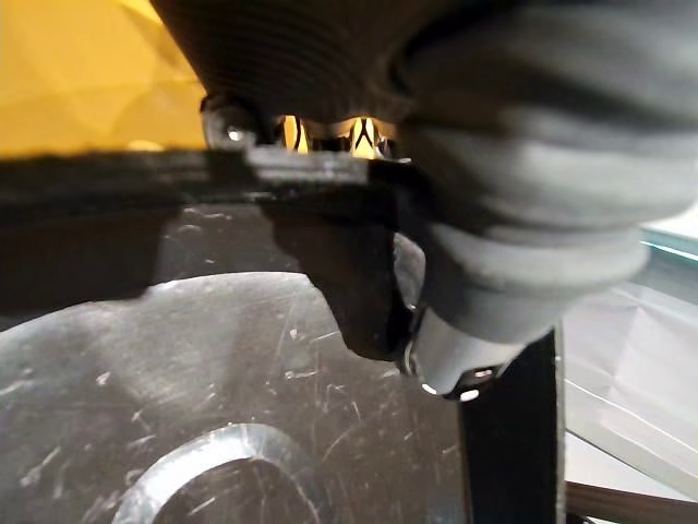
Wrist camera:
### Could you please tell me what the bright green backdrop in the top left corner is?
It's yellow-orange, not green.

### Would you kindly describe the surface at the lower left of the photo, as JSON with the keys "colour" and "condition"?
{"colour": "grey", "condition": "scratched"}

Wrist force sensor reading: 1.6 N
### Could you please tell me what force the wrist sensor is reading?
1.6 N

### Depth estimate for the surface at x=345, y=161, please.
About 70 millimeters.

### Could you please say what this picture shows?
It is a blurry close-up of a grey ribbed part with a silver tip beside a black-edged, scuffed metallic surface, with a yellow-orange area behind.

